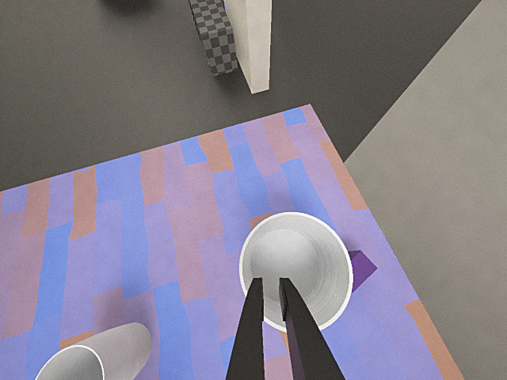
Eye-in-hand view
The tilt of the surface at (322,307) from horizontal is 89 deg.
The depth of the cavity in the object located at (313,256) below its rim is 11 cm.
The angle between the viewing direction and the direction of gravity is 21 deg.
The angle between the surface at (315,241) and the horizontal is 87 deg.
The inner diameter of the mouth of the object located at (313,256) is 13 cm.
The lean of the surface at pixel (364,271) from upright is 90 deg.
